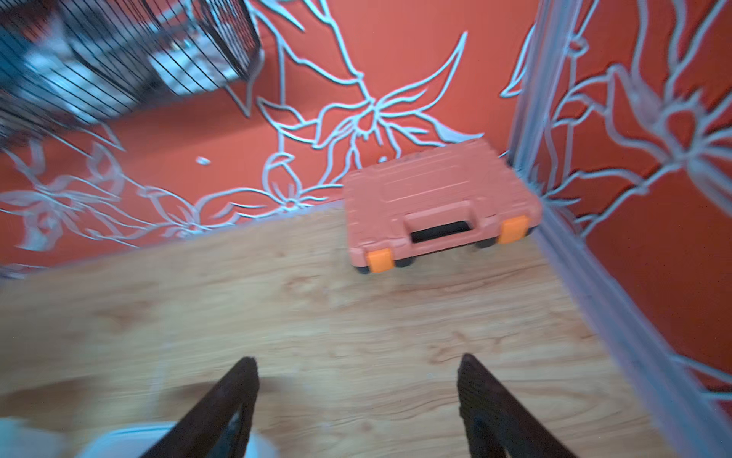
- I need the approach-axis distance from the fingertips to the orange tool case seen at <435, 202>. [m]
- ~0.295m
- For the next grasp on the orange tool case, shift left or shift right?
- right
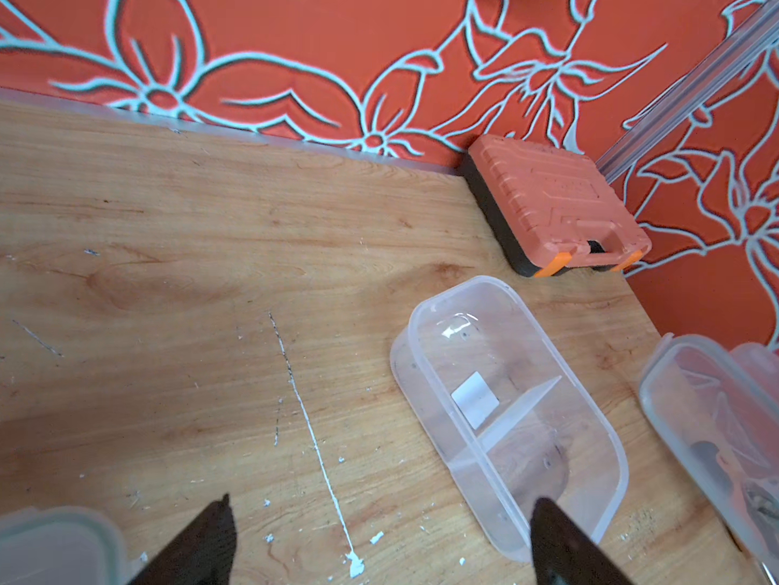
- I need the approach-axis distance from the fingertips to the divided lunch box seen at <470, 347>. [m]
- ~0.248m
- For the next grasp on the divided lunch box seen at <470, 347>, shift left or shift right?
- right
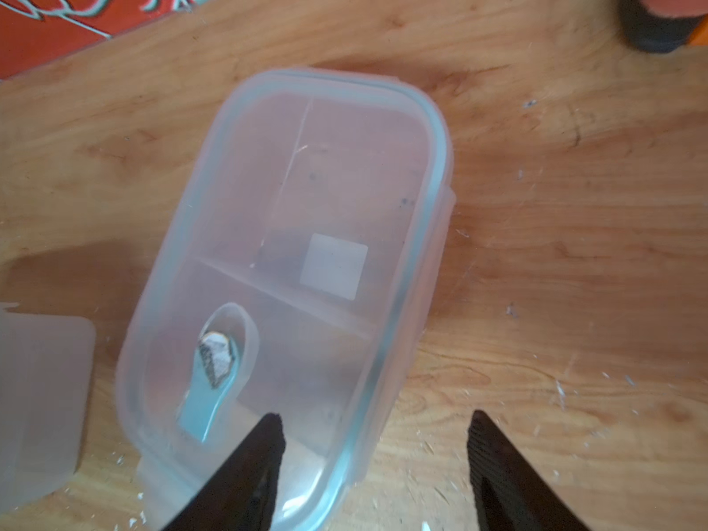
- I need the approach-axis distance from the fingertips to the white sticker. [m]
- ~0.118m
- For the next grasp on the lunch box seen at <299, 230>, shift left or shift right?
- left
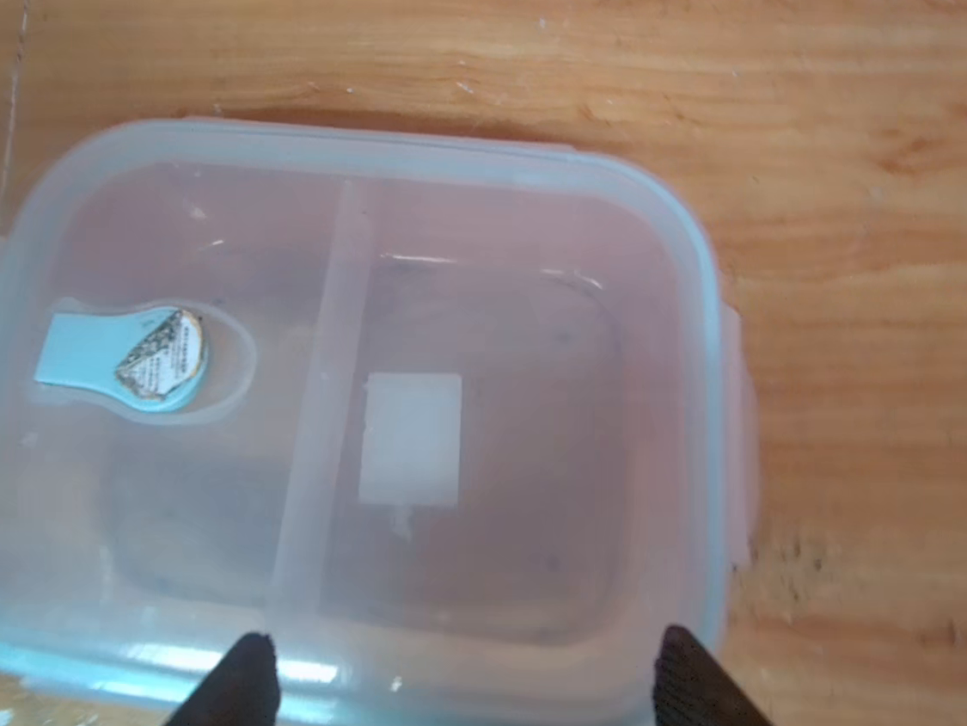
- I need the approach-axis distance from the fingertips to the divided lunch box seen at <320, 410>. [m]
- ~0.118m
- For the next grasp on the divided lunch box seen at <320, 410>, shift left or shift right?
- left
